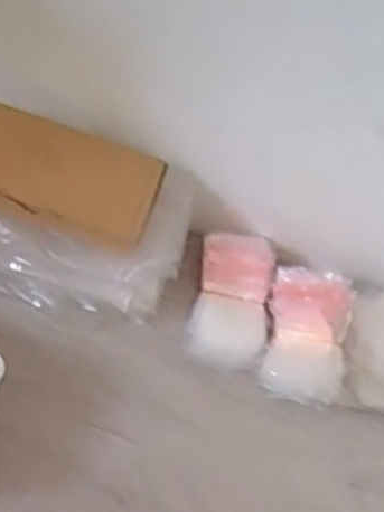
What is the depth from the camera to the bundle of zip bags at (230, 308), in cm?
77.3
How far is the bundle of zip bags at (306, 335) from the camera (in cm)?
74.8
